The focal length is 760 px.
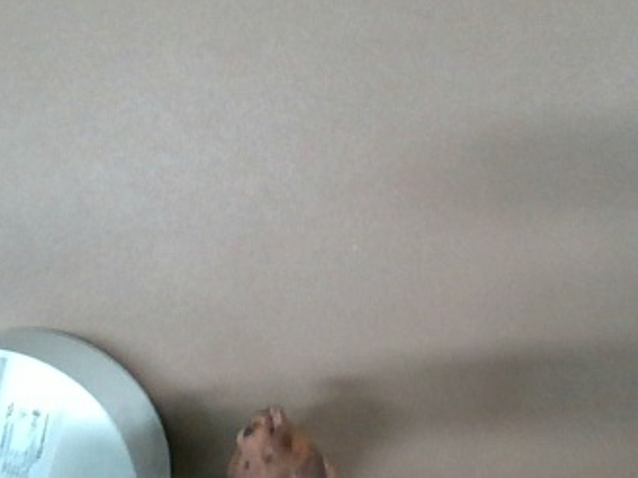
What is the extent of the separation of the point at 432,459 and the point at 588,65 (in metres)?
0.166

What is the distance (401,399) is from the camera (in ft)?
0.998

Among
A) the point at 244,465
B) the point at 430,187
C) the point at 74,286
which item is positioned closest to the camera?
the point at 244,465

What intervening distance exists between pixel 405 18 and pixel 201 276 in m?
0.128

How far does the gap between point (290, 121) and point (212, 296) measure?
0.076m

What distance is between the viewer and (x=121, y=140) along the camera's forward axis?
30.9 centimetres

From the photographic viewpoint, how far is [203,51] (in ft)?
0.991

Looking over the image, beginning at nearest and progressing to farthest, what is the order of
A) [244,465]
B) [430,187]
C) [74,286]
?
1. [244,465]
2. [430,187]
3. [74,286]

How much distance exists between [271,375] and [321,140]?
0.319ft

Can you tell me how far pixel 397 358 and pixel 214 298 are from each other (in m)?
0.078

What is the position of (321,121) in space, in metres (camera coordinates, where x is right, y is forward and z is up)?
(0.001, 0.299, 0.044)

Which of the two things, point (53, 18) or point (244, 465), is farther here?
point (53, 18)

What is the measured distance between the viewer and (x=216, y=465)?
1.037ft

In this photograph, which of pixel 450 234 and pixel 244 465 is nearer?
pixel 244 465

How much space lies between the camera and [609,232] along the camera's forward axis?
0.947 feet

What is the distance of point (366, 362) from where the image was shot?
0.305 meters

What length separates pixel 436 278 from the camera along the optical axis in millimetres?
298

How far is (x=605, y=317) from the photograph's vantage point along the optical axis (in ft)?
0.956

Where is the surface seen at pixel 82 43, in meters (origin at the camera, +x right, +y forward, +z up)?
(-0.091, 0.307, 0.075)

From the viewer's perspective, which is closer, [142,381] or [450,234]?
[450,234]

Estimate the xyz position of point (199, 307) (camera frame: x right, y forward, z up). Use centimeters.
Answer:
(-4.9, 31.1, -2.9)

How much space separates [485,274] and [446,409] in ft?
0.188

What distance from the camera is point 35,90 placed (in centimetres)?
31.1
